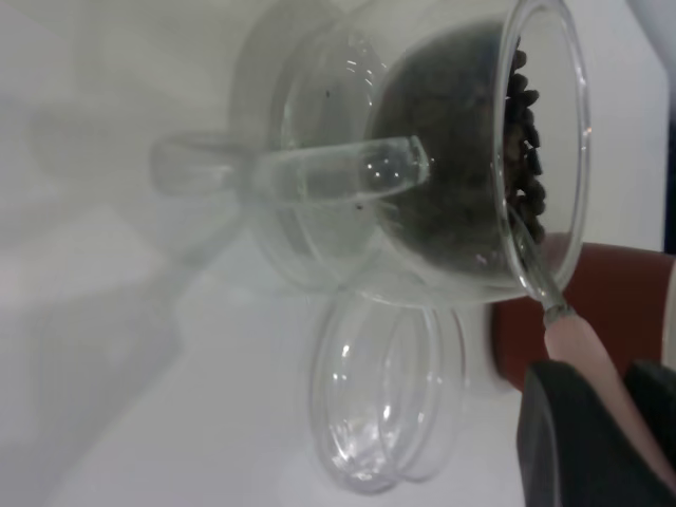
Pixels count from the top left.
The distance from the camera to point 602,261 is 34 centimeters.
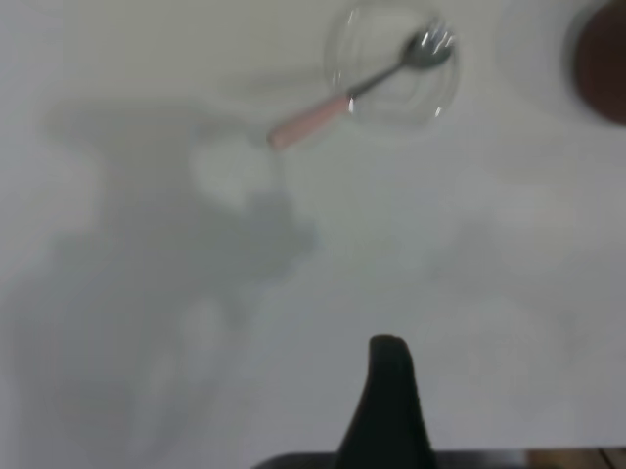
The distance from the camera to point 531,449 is 47 centimeters.
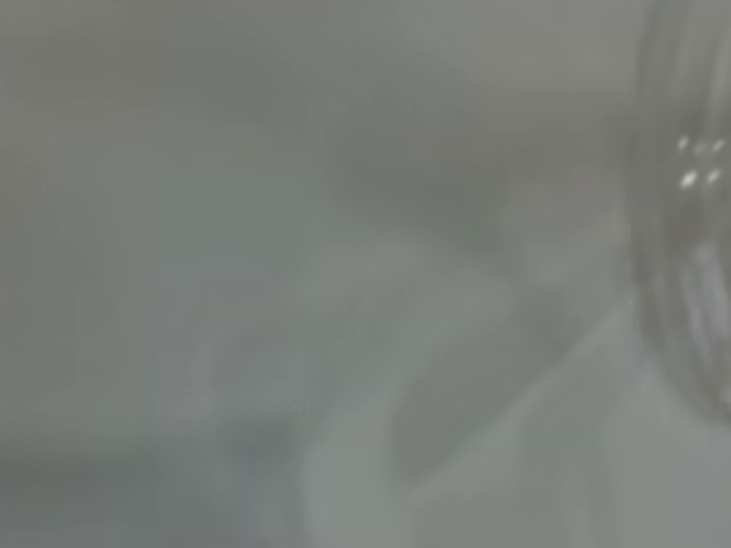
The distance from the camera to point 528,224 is 22 centimeters.
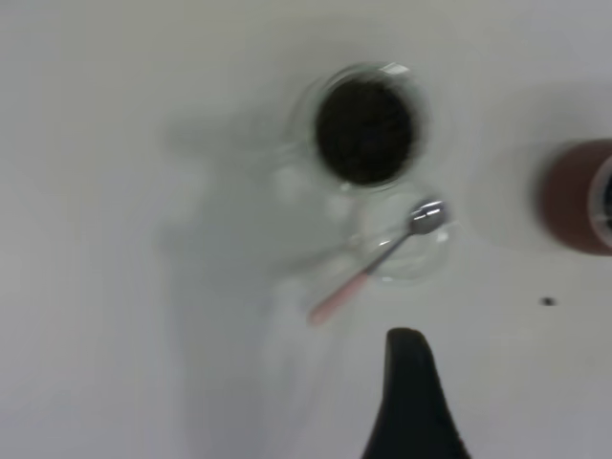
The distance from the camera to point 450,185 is 50 centimeters.
